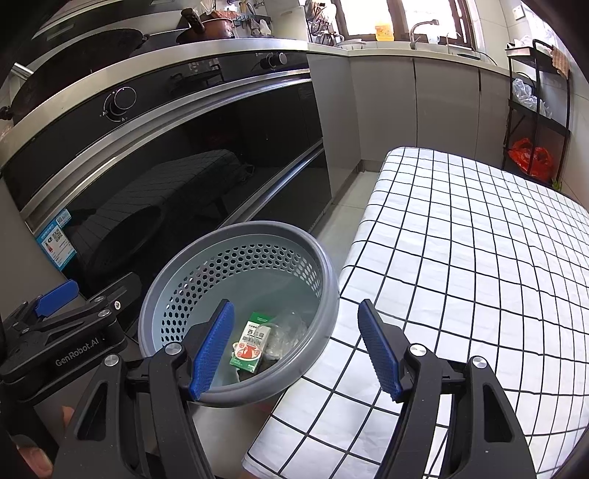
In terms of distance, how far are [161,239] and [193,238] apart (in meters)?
0.08

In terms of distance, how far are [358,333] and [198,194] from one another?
39.1cm

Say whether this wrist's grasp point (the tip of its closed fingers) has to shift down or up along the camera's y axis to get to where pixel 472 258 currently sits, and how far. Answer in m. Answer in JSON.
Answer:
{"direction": "up", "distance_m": 0.027}

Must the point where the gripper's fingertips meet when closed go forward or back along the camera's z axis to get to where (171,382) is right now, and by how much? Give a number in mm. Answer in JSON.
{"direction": "back", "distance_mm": 74}

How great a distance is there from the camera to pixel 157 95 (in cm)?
27.0

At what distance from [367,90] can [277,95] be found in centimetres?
75.4

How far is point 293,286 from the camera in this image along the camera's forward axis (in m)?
0.38

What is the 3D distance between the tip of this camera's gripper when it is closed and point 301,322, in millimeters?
322

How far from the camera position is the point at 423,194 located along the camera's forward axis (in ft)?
1.16

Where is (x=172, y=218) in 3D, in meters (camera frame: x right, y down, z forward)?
(-0.236, -0.063, 0.383)

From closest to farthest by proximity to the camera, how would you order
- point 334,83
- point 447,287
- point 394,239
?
1. point 447,287
2. point 394,239
3. point 334,83

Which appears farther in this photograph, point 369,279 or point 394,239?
point 394,239

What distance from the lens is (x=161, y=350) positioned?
0.224 ft

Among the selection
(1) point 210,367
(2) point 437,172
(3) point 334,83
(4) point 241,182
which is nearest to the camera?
(1) point 210,367

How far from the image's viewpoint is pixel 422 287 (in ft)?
0.74

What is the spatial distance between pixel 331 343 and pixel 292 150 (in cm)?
61.9

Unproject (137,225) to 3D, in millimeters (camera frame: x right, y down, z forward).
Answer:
(-274, -45, 323)

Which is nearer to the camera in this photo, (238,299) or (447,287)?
(447,287)

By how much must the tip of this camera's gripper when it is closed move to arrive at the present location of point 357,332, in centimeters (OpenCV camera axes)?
(6.0, 4.3, 8.0)

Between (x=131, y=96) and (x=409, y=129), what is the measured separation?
125.4cm

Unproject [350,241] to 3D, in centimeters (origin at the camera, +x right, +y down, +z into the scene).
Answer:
(22.7, -4.4, 92.8)

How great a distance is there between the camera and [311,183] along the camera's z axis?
82.2cm

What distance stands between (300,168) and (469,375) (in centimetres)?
75.6

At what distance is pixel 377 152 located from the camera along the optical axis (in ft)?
3.96

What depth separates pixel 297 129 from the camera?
2.171 feet

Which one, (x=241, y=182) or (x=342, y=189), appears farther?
(x=342, y=189)

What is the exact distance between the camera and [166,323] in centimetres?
29.2
